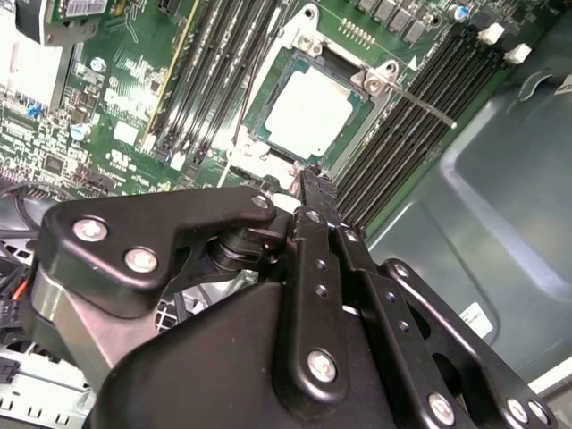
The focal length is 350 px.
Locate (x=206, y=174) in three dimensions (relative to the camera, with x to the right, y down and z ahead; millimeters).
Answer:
(-53, -26, 241)

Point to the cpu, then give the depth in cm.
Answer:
(308, 111), 21.0 cm

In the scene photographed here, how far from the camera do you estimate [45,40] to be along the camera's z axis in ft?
0.450

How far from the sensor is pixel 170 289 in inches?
3.79

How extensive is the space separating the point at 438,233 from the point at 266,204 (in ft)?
0.438

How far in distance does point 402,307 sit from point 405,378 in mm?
26

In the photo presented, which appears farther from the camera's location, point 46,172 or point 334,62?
point 46,172

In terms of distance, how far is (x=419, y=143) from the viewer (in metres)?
0.227

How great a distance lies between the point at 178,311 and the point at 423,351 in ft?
0.616

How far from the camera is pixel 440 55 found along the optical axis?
0.198 meters

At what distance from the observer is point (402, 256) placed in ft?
0.751

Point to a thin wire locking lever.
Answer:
[433,111]

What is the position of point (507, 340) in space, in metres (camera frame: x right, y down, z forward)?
(0.090, 0.052, 0.142)

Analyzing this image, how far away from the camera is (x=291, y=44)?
0.195 metres

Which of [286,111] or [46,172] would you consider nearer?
[286,111]

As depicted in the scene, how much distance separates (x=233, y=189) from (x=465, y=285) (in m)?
0.129

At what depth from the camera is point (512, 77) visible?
0.205 meters

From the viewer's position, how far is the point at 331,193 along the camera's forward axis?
0.514 feet

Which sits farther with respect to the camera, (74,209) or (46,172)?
(46,172)
